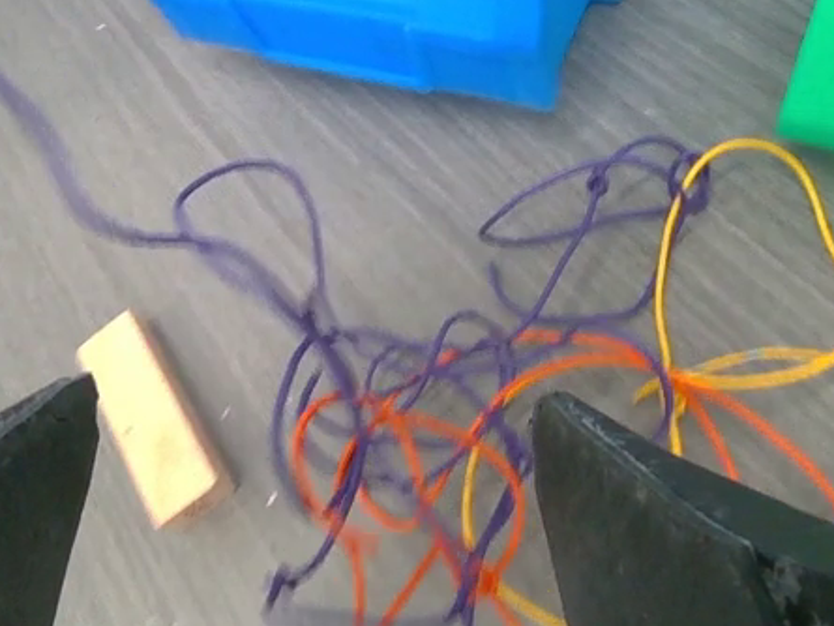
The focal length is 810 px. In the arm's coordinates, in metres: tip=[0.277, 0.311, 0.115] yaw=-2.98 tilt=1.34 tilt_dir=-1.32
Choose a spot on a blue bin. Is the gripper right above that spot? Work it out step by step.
Blue bin: at (446, 8)
Going straight down, the gripper lands at: (436, 509)
Gap right in the image ≈ 0.024 m
Gap up in the image ≈ 0.129 m
Image right, in the arm's axes = (cos(yaw), sin(yaw)) = (cos(-2.98), sin(-2.98)) = (-0.987, -0.161)
Image up, in the arm's axes = (-sin(yaw), cos(yaw)) = (0.161, -0.987)
Move = gap right × image right + gap up × image up = 0.024 × (-0.987, -0.161) + 0.129 × (0.161, -0.987) = (-0.003, -0.131) m
New position = tip + move = (0.277, 0.311) + (-0.003, -0.131) = (0.274, 0.180) m
Length of the move = √((-0.003)² + (-0.131)²) = 0.131 m
Lined up (within 0.02 m)? 0.131 ≥ 0.02, so no
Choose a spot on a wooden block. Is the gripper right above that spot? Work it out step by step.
Wooden block: at (171, 458)
Going straight down, the gripper lands at: (436, 509)
Gap right in the image ≈ -0.082 m
Gap up in the image ≈ 0.018 m
Image right, in the arm's axes = (cos(yaw), sin(yaw)) = (cos(-2.98), sin(-2.98)) = (-0.987, -0.161)
Image up, in the arm's axes = (-sin(yaw), cos(yaw)) = (0.161, -0.987)
Move = gap right × image right + gap up × image up = -0.082 × (-0.987, -0.161) + 0.018 × (0.161, -0.987) = (0.084, -0.005) m
New position = tip + move = (0.277, 0.311) + (0.084, -0.005) = (0.361, 0.306) m
Length of the move = √(0.084² + (-0.005)²) = 0.084 m
Lined up (within 0.02 m)? 0.084 ≥ 0.02, so no
